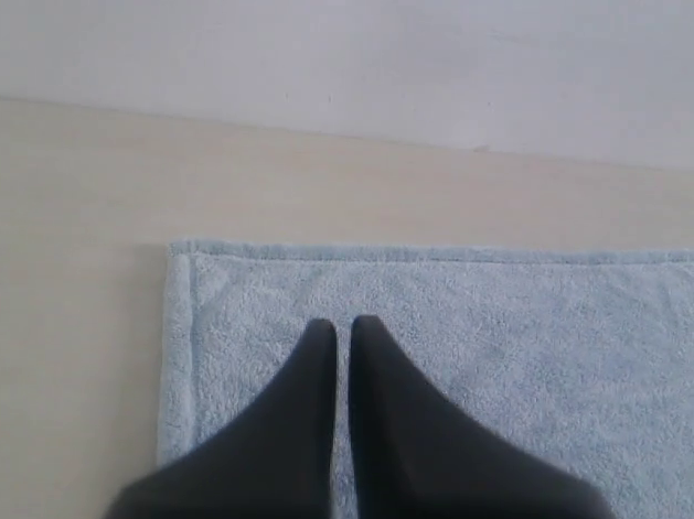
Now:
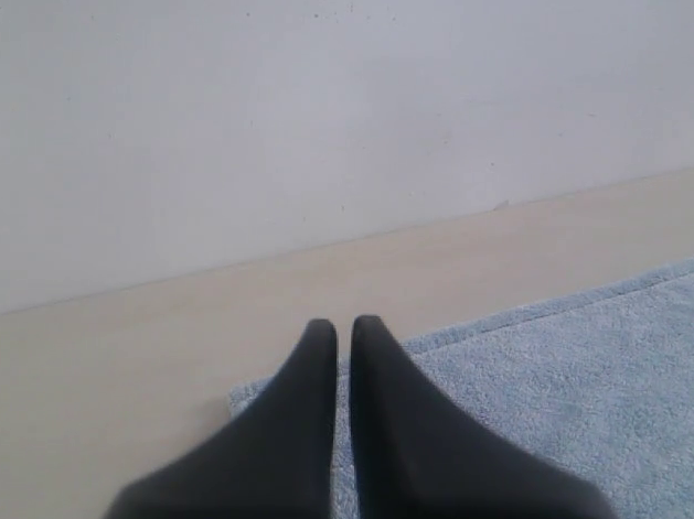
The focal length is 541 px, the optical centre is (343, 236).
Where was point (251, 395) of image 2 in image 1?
[192, 251]
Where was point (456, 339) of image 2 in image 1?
[406, 259]
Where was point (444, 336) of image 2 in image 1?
[396, 253]
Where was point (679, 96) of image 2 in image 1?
[683, 97]
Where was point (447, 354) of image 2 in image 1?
[394, 269]
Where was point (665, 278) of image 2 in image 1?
[612, 261]
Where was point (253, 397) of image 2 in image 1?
[192, 253]
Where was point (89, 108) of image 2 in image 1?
out of view
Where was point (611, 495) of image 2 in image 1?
[510, 433]
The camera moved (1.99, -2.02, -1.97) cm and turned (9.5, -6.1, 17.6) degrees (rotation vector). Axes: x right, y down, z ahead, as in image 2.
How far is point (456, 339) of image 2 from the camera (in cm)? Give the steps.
Same point in image 1: (406, 259)
Lens distortion: small
With the camera's turn undone = (406, 259) rotated by (-9.5, 6.1, -17.6) degrees = (484, 320)
Shift in x = 484 - 456 = 28 px
Pixels from centre = 484 - 343 = 141 px
Depth = (focal length × move right - pixels from centre × move ahead) / shift = (541 × 1.99 - 141 × (-1.97)) / 28 = (1076.59 - (-277.77)) / 28 = 1354.36 / 28 = 48.4 cm
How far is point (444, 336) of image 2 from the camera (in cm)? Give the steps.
Same point in image 1: (396, 253)
Lens distortion: small
With the camera's turn undone = (396, 253) rotated by (-9.5, 6.1, -17.6) degrees = (472, 317)
Shift in x = 472 - 444 = 28 px
Pixels from centre = 472 - 343 = 129 px
Depth = (focal length × move right - pixels from centre × move ahead) / shift = (541 × 1.99 - 129 × (-1.97)) / 28 = (1076.59 - (-254.13)) / 28 = 1330.72 / 28 = 47.5 cm
